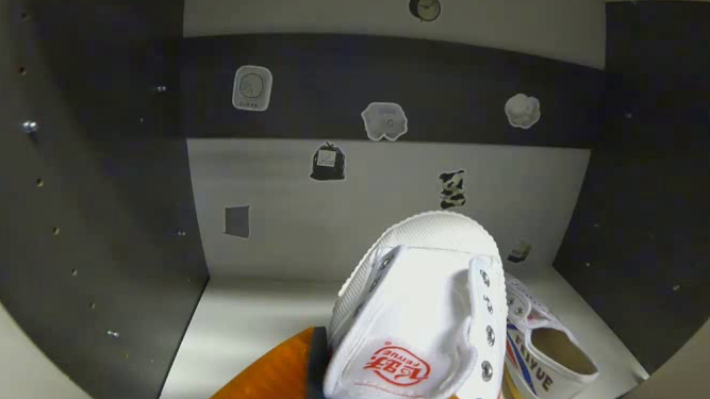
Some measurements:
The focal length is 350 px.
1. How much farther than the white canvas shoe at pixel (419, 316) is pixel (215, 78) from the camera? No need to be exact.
166 millimetres.
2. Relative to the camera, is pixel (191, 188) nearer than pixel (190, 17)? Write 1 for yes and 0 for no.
0
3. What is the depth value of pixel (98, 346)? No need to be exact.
150 millimetres.
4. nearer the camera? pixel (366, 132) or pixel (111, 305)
Pixel (111, 305).
